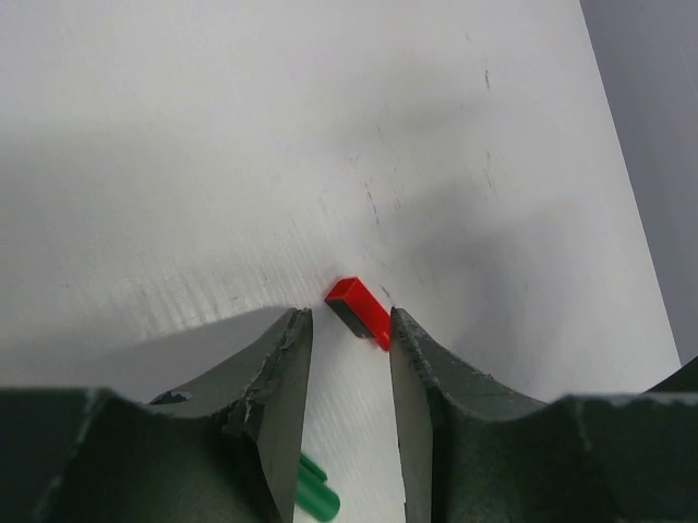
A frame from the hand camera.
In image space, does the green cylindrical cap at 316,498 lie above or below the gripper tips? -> Below.
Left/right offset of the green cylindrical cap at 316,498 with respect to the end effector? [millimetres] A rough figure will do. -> Left 11 mm.
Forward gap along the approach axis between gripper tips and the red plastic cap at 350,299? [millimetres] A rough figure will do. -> Around 10 mm.
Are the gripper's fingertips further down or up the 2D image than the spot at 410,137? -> Down.
